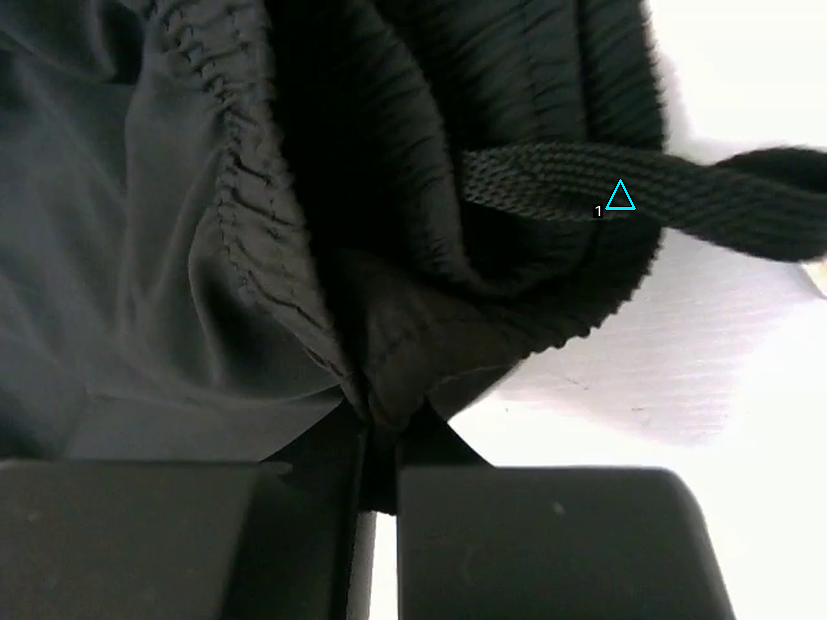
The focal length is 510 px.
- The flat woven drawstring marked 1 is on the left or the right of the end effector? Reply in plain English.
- With respect to the fingers, the flat woven drawstring marked 1 is located on the right.
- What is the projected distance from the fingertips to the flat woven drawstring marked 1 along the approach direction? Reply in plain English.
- The flat woven drawstring marked 1 lies ahead of the gripper tips, along the gripper axis, by 6 millimetres.
